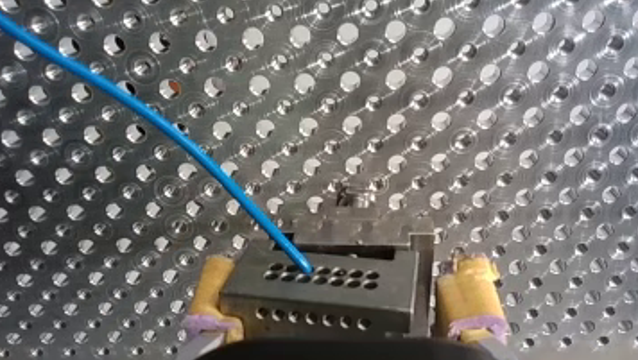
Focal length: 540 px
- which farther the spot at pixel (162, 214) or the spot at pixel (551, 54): the spot at pixel (162, 214)
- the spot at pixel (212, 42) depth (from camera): 23.5 cm
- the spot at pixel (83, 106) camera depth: 25.2 cm
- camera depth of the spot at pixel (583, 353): 29.3 cm
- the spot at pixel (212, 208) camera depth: 27.0 cm
